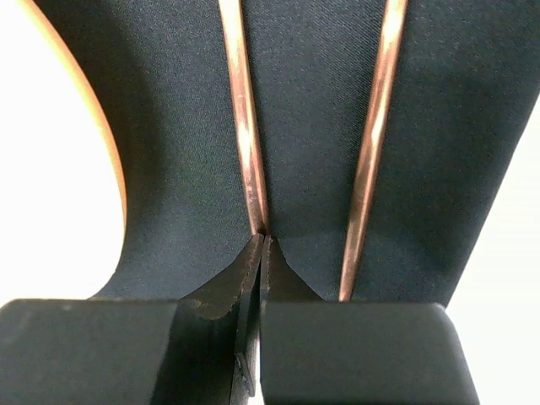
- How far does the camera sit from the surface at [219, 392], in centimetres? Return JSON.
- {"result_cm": 5.8}
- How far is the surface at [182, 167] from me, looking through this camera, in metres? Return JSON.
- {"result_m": 0.140}
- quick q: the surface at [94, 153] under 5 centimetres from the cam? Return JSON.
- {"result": false}
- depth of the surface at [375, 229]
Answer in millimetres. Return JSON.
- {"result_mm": 139}
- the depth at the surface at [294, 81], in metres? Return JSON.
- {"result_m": 0.111}
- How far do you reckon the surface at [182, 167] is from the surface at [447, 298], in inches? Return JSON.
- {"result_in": 5.4}
